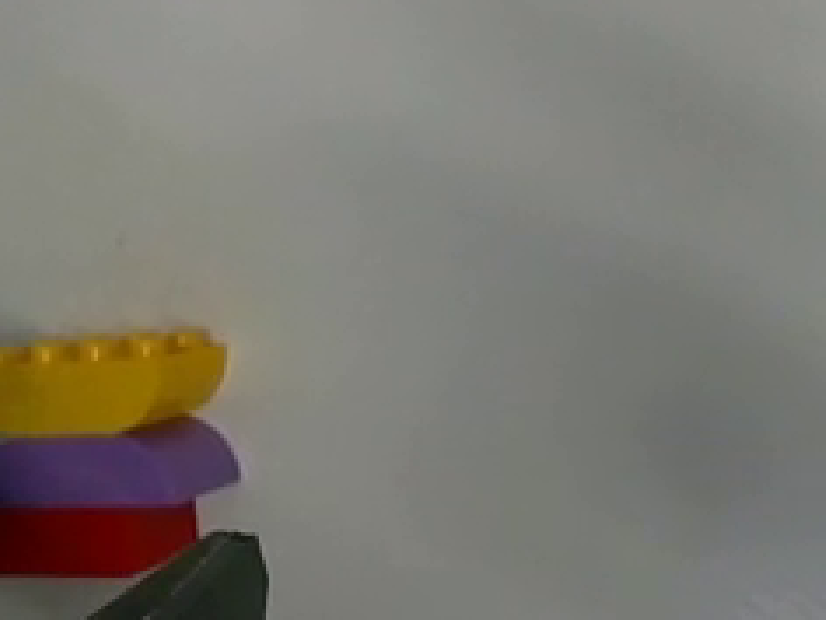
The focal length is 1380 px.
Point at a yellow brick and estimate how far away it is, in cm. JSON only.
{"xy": [96, 383], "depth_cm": 35.4}
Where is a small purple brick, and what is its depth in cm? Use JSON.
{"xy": [159, 467], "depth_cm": 35.9}
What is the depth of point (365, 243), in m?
0.358
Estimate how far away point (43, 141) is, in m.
0.385
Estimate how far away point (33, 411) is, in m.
0.361
